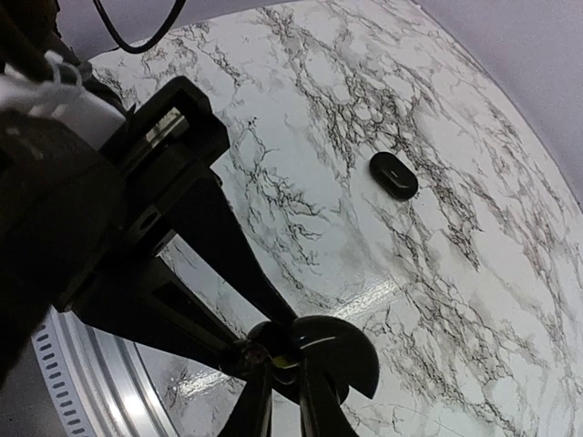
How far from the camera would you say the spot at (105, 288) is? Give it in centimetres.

around 8.6 cm

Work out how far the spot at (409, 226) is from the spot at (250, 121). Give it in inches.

around 9.1 in

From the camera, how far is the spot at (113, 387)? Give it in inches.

around 9.9 in

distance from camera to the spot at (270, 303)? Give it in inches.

around 4.2 in

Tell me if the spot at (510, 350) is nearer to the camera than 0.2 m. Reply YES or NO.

NO

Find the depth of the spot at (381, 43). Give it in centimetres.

around 47.2 cm

